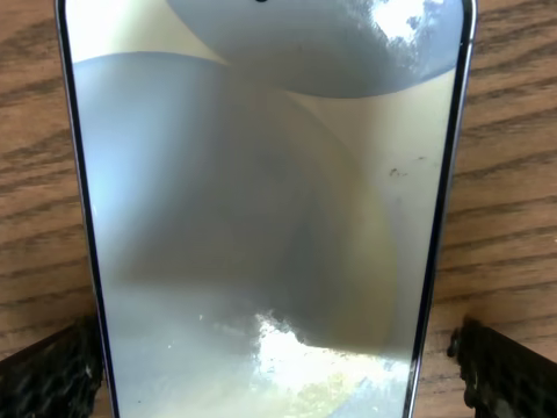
Q1. distance camera the point at [512, 367]
(Unit: millimetres) No need to be exact.
A1. roughly 78 millimetres

Q2. distance from camera to the point at [399, 139]? (Unit: millimetres) No need to be exact.
A2. roughly 79 millimetres

Q3. Can you estimate how far the point at [512, 367] is from the point at [506, 237]? (Unit: millimetres) No need to be exact.
A3. roughly 28 millimetres

Q4. Range to the point at [506, 237]? (Unit: millimetres) No need to be exact.
A4. roughly 86 millimetres

Q5. For this image, determine the depth of the point at [364, 334]. (Unit: millimetres) No need to be exact.
A5. roughly 93 millimetres

Q6. Work out how far the point at [317, 367] is from the camera's viewpoint. (Unit: millimetres) No need to be exact.
A6. roughly 96 millimetres

